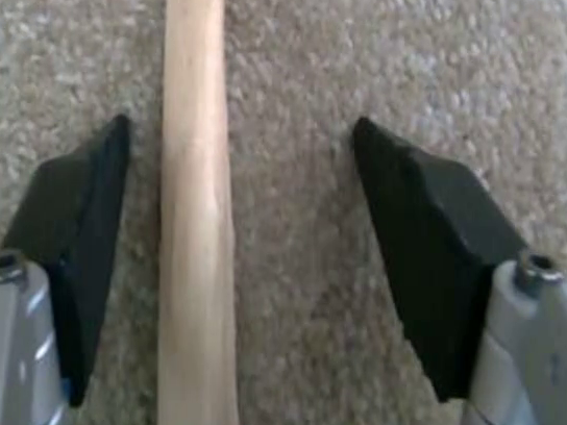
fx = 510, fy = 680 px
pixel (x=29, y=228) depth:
88 millimetres
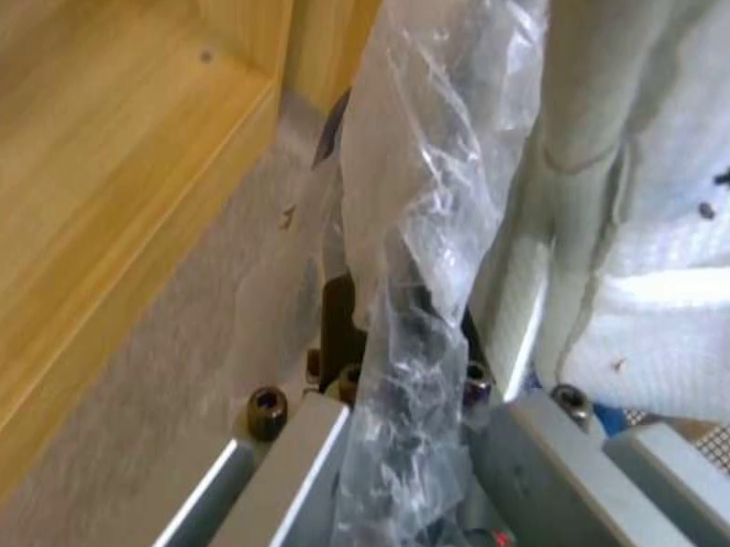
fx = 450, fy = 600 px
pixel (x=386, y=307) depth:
98 millimetres
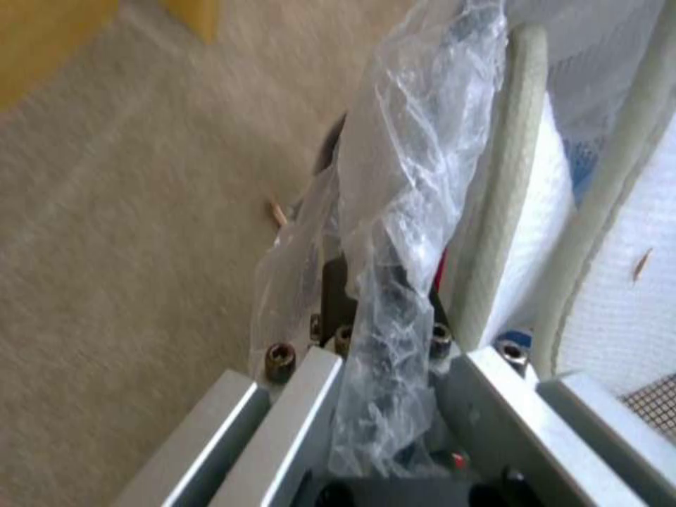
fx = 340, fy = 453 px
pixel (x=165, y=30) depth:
581 millimetres
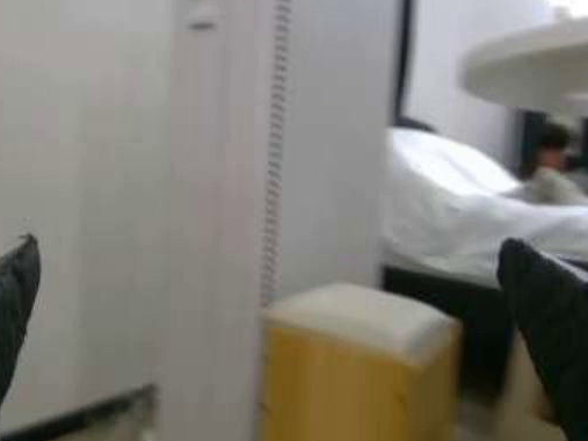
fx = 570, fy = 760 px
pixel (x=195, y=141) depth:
1155 millimetres
